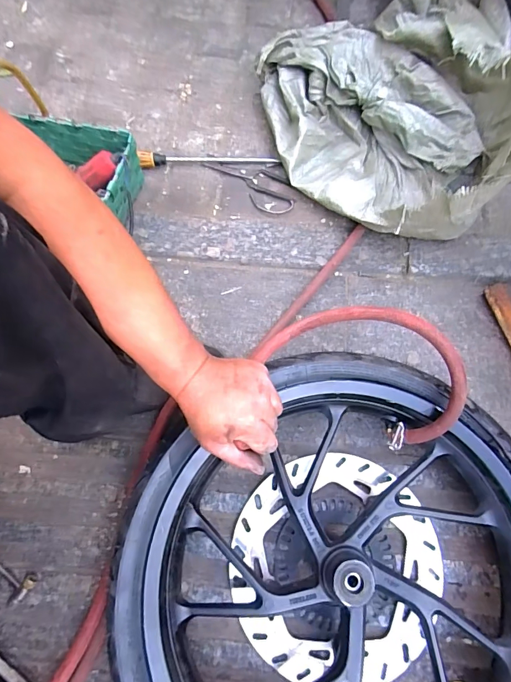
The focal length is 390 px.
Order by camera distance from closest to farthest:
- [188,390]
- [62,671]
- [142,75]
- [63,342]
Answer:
[63,342] → [188,390] → [62,671] → [142,75]

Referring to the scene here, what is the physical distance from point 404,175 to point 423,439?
19.98 inches

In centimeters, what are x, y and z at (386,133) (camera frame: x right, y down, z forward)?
(24.8, -38.7, 72.8)

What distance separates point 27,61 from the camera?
34.85 inches

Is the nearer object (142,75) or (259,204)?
(259,204)

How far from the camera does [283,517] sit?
555mm

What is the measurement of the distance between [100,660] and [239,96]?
1.005 meters

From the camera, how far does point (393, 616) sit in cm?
50.5

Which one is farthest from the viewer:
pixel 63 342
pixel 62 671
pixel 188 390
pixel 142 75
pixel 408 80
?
pixel 142 75

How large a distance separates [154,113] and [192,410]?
0.689 meters

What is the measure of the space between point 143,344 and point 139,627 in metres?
0.303

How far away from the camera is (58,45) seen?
0.896 m

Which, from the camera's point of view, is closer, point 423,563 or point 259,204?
point 423,563

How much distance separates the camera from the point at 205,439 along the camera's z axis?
0.424 meters

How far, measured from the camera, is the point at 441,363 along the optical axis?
0.636m

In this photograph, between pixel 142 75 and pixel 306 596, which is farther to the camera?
pixel 142 75

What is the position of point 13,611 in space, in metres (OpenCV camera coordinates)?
(-0.318, 0.360, 0.531)

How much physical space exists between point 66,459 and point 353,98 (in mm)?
781

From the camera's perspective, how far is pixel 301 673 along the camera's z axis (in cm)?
48.6

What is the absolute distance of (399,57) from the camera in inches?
27.98

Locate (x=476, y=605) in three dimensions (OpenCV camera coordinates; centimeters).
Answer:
(30.4, 36.1, 51.1)

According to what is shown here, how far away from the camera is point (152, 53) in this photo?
88.5 centimetres
